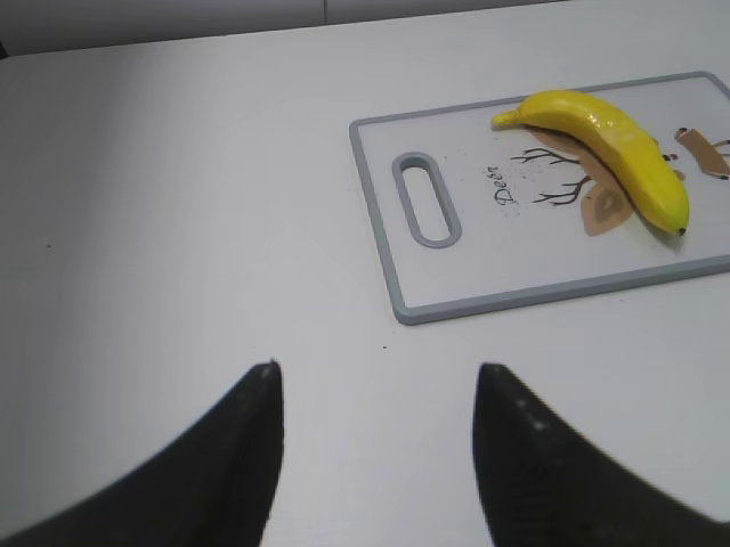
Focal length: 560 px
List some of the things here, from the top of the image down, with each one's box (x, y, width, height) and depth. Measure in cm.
white cutting board: [350, 73, 380, 251], 42.5 cm
yellow banana: [493, 90, 197, 145], 44.2 cm

